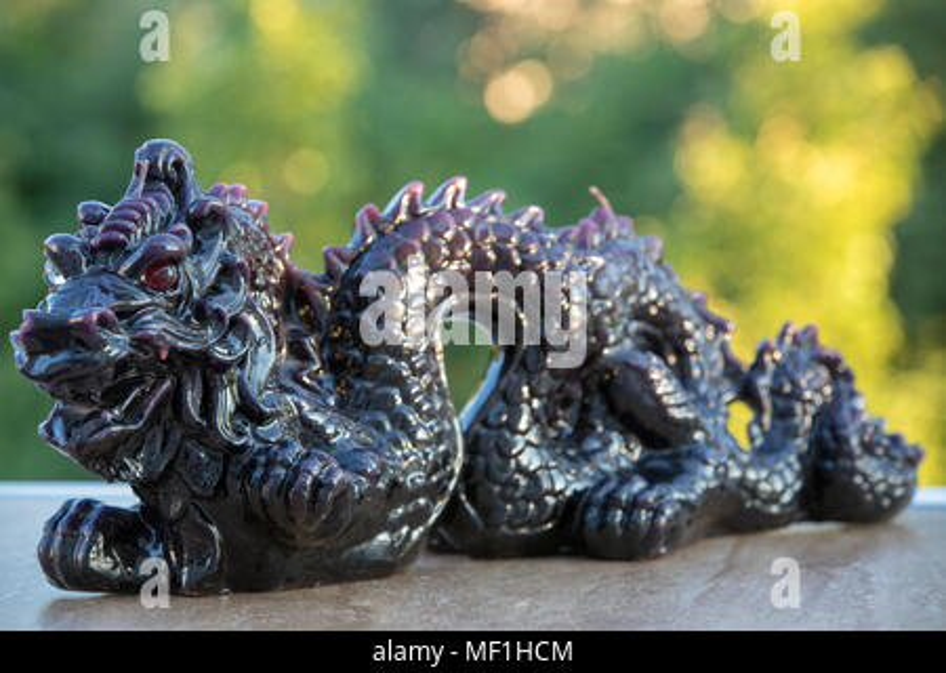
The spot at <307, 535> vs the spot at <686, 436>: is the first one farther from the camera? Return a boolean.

false

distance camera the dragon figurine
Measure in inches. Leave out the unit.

13.3

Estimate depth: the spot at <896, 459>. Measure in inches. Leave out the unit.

15.9

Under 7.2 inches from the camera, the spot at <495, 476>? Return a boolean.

false

